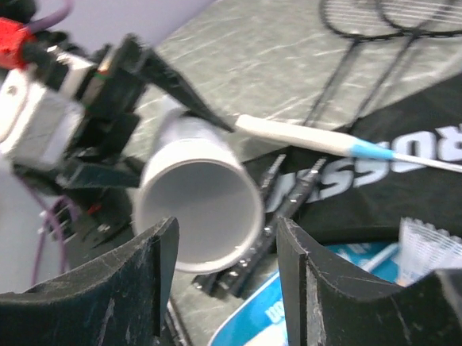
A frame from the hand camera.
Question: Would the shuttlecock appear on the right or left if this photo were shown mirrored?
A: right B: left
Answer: B

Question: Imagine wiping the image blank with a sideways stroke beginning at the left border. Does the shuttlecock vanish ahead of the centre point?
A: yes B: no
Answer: B

